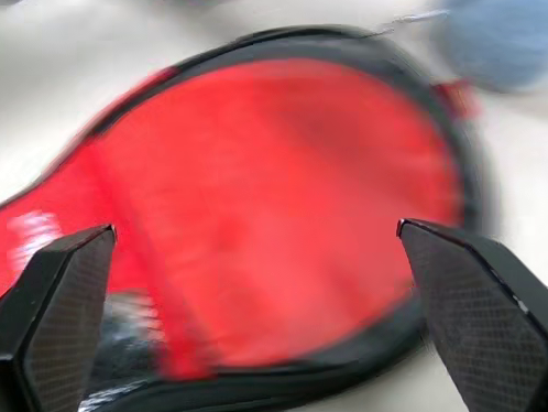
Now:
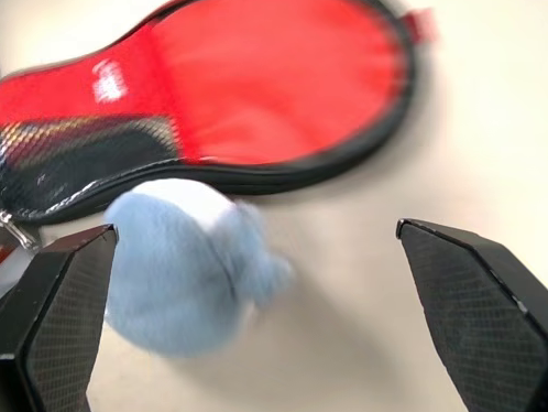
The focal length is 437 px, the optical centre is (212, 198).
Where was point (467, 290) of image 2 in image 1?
on the gripper
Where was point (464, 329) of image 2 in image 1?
on the gripper
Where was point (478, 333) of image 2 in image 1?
on the gripper
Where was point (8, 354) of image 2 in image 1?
on the gripper
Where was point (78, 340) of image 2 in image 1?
on the gripper
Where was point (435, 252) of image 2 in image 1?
on the gripper
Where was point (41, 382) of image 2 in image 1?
on the gripper
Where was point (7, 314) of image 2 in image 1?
on the gripper
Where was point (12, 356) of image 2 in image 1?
on the gripper
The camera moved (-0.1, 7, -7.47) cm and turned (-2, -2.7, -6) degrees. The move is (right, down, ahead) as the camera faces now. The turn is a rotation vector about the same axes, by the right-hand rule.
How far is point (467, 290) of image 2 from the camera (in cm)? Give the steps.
Match in image 1: it moves with the camera, so can't triangulate
Depth ≈ 7.8 cm
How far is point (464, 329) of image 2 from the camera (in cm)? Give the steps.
Match in image 1: it moves with the camera, so can't triangulate
Depth ≈ 7.9 cm
